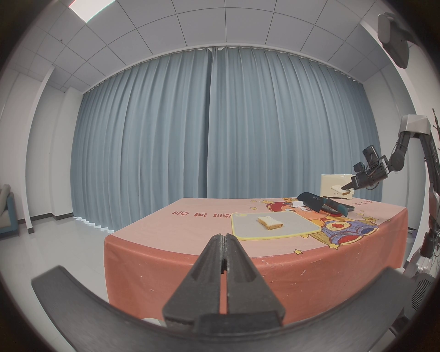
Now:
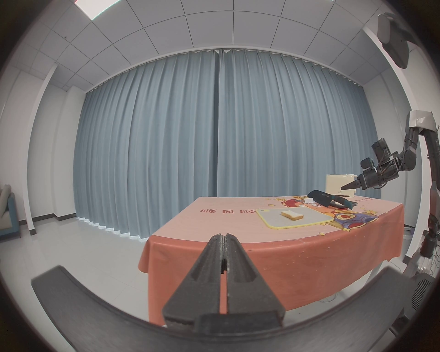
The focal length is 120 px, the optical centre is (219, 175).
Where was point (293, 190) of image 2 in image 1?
[288, 190]
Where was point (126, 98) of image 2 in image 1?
[120, 98]
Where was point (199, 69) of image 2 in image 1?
[191, 67]
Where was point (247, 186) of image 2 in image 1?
[238, 186]
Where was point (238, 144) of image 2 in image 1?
[229, 143]
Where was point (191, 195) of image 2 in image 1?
[181, 195]
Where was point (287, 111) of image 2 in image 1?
[282, 108]
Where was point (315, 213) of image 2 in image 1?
[300, 221]
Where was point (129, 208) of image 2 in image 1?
[122, 208]
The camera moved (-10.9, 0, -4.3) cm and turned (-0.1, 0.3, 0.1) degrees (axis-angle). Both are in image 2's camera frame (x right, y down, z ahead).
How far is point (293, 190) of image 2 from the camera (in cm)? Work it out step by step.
Match in image 1: (288, 190)
Lens distortion: too large to triangulate
Depth by eye ≈ 127.9 cm
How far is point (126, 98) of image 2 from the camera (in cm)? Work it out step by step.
Match in image 1: (120, 98)
Lens distortion: too large to triangulate
Depth by eye ≈ 137.8 cm
